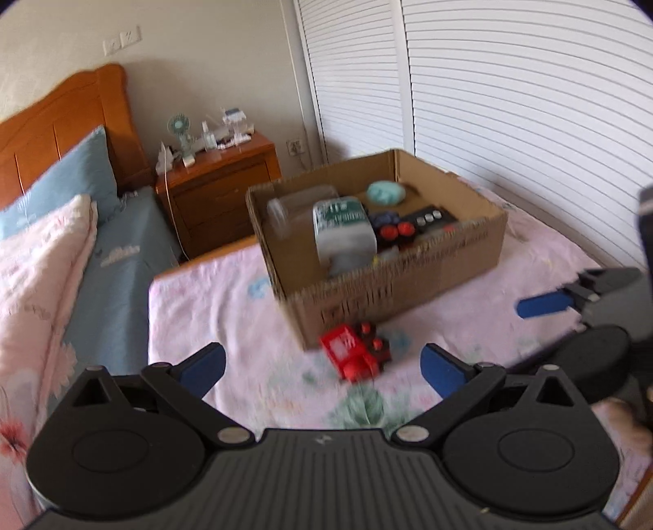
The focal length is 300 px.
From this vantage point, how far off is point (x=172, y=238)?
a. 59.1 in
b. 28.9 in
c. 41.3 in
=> c
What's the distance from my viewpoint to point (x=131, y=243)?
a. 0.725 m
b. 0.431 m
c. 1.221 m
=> a
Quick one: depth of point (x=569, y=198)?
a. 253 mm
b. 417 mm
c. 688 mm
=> b
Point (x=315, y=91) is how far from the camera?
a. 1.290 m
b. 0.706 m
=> a
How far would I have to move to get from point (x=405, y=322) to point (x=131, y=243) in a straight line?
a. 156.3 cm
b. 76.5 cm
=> b
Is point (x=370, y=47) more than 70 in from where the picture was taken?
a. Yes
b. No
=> b
